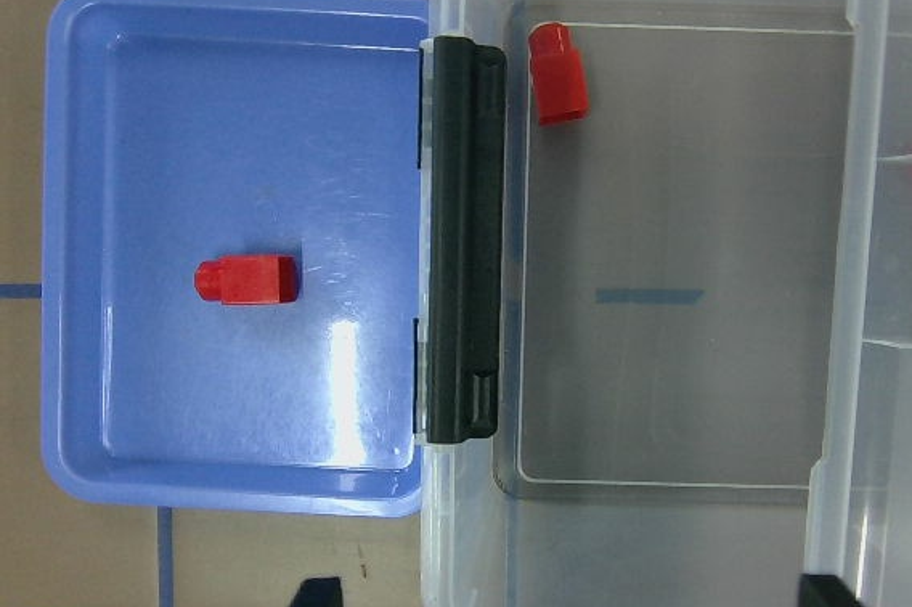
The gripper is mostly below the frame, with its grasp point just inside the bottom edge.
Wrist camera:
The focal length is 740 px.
- Robot, how far up or down in your own frame do you need to shift to line up with the red block seen at column 244, row 280, in centimetres? Answer in JSON. Positive means down.
- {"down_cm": -4.7}
- Along the viewing direction, how far away is the red block seen at column 244, row 280, in centimetres? Answer in JSON.
- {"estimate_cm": 46.8}
- Relative to the TCP, is the red block seen at column 244, row 280 off to the right? Answer in JSON.
- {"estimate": false}
